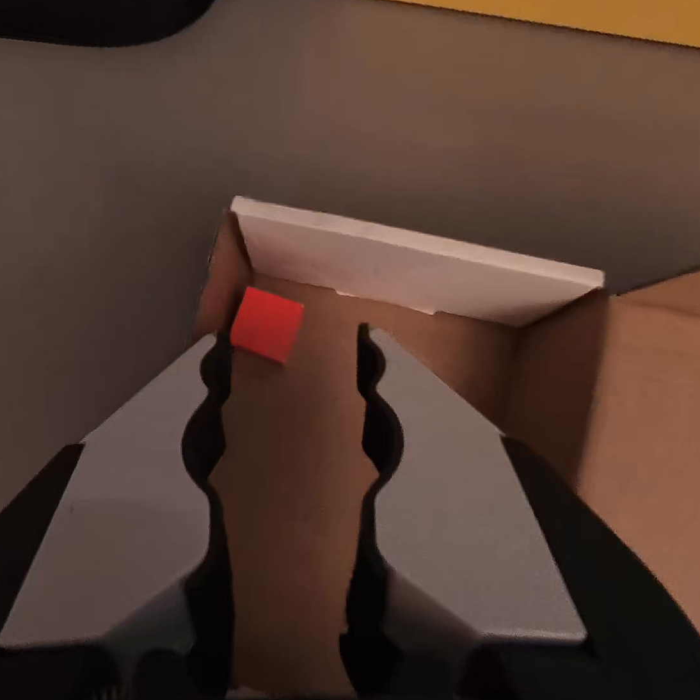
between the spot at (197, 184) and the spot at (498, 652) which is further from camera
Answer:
spot at (197, 184)
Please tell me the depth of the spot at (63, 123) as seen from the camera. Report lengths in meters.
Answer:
0.200
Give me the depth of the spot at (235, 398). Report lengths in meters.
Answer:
0.186
